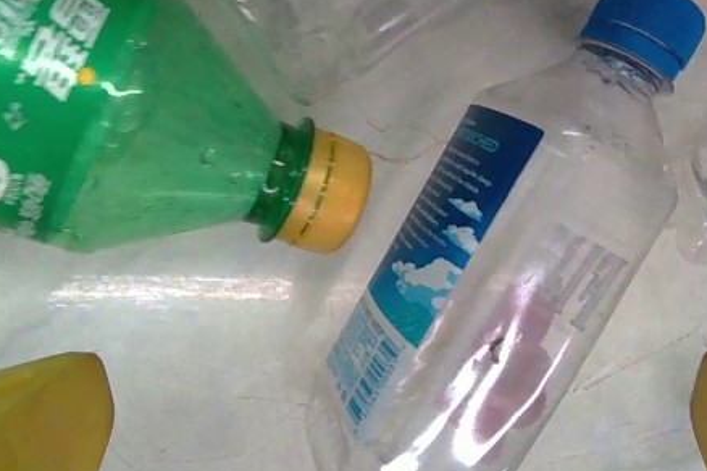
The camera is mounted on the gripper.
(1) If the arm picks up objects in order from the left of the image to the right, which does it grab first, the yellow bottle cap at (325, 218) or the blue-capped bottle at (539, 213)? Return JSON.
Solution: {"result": "the yellow bottle cap"}
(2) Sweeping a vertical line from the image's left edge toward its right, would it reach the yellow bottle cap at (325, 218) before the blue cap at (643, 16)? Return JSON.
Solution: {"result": "yes"}
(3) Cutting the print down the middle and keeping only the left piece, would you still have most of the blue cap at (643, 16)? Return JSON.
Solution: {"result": "no"}
